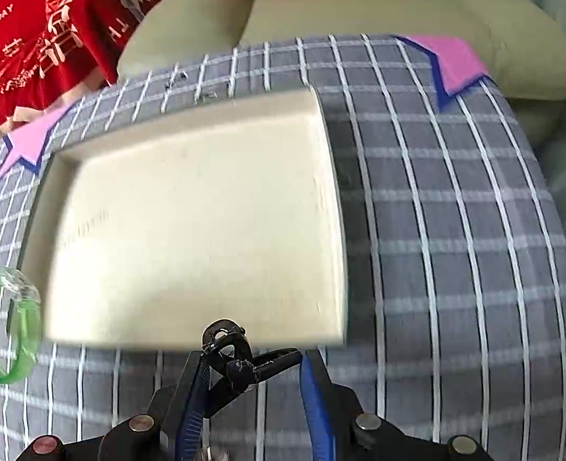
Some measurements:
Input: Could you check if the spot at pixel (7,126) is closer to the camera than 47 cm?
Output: No.
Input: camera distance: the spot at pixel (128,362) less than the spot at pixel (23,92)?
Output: Yes.
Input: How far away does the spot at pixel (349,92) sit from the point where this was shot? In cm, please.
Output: About 28.3 cm.
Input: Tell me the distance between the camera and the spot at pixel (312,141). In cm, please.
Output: Close to 26.0 cm.
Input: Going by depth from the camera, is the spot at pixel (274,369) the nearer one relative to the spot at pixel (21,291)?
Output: Yes.
